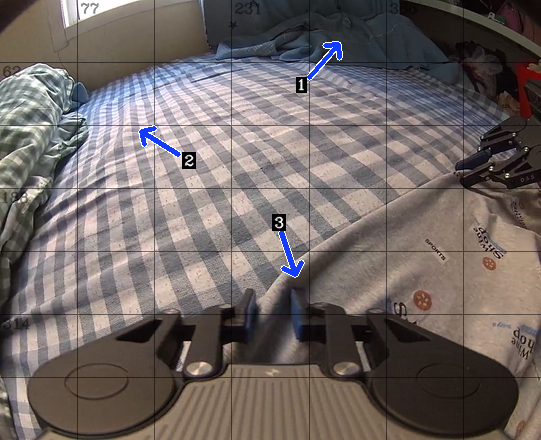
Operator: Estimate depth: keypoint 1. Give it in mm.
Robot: About 658 millimeters.
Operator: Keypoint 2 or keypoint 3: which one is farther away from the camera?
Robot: Keypoint 2.
